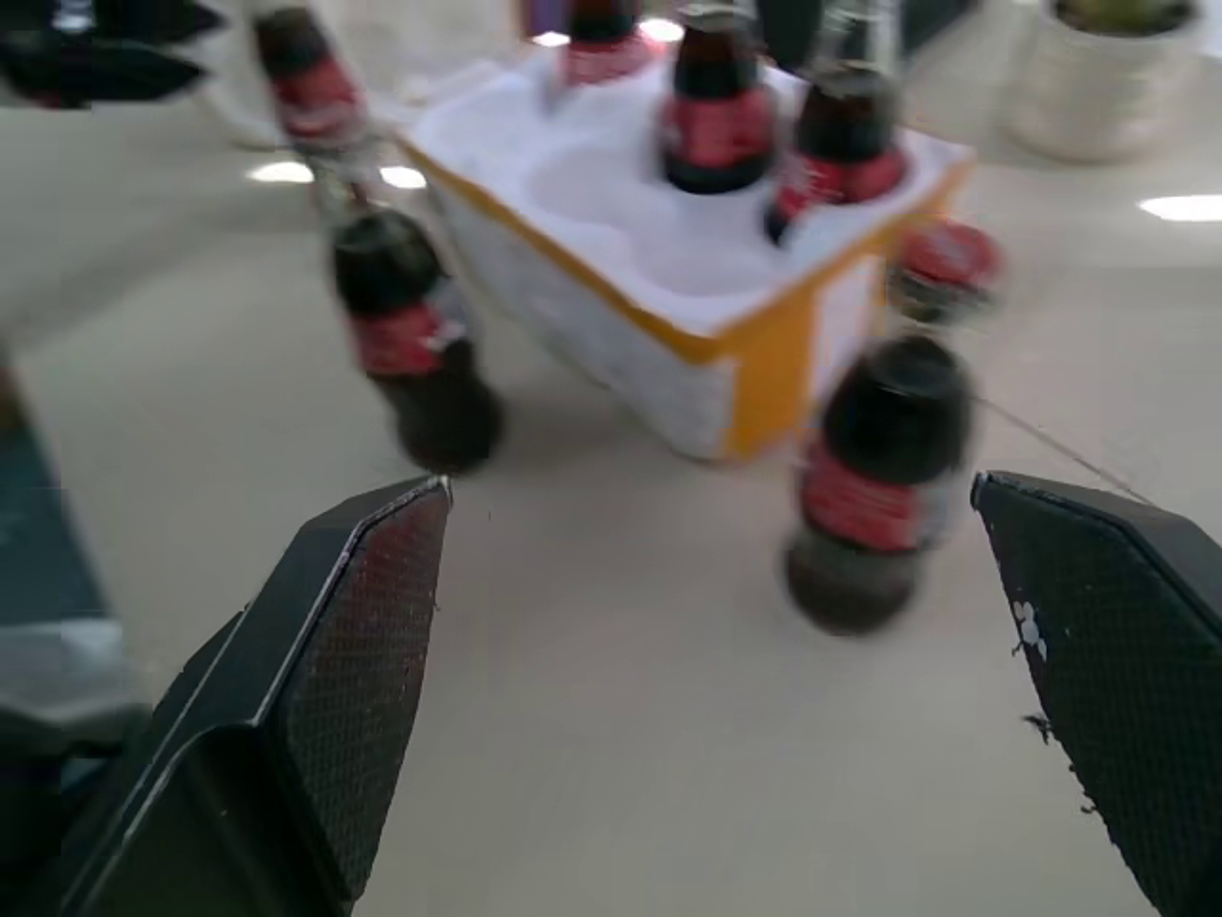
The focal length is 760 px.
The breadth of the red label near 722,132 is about 3 centimeters.
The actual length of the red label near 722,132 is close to 5 centimeters.
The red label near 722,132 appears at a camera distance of 33 centimeters.
